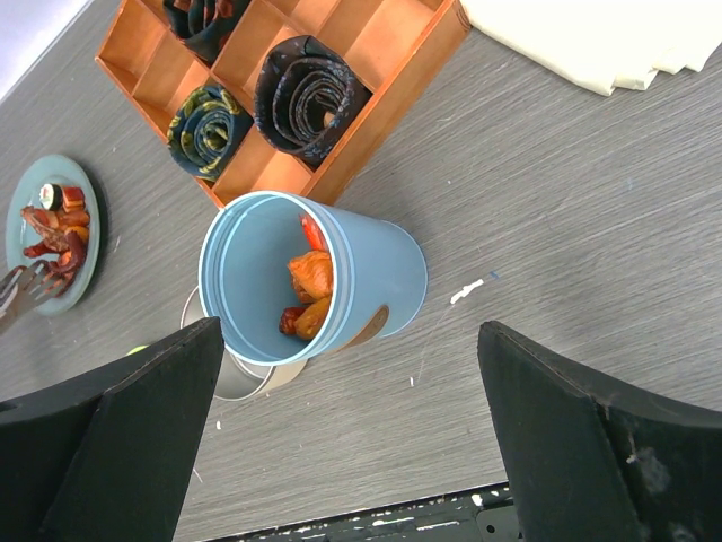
Operator: How far away does the point at 626,212 sit from the point where this was shot?
(A) 0.311 m (B) 0.164 m
Robot: (A)
Operator: Identify whichever of the point at 155,469 and the point at 398,101 lies farther from the camera.
(A) the point at 398,101 (B) the point at 155,469
Robot: (A)
Operator: Find the depth of the point at 81,322.
(A) 0.419 m (B) 0.600 m (C) 0.293 m (D) 0.859 m
Robot: (B)
